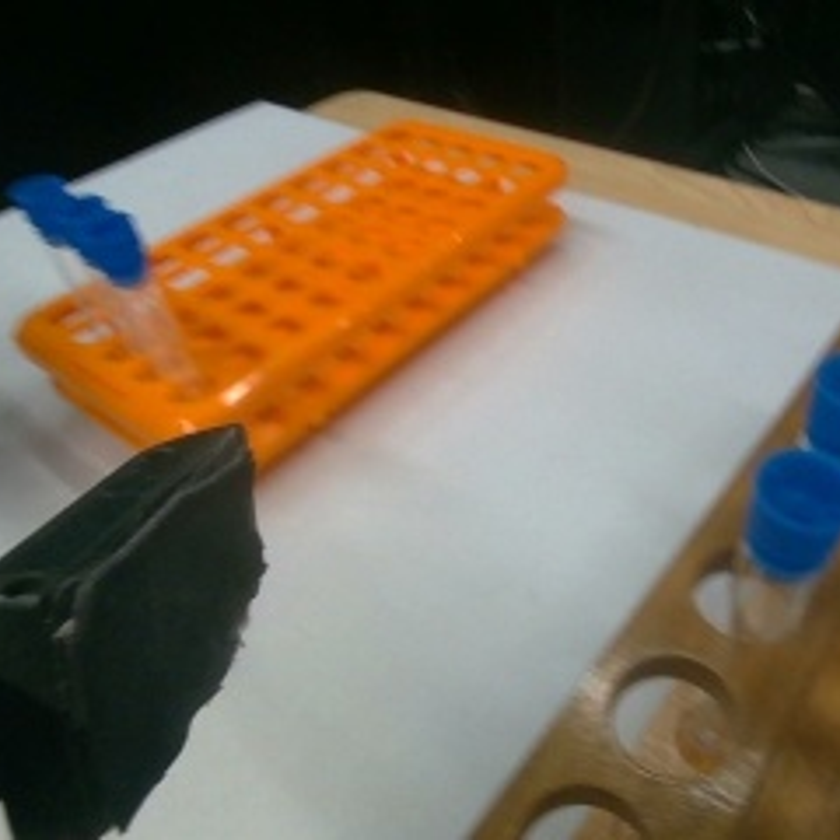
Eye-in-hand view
Prompt: The blue cap @ (810, 498) — how wide is it in reality? I need it in cm.
Response: 1.4 cm

Prompt: Need depth of the blue cap @ (810, 498) from the camera. I need it in cm.
Response: 12.0 cm

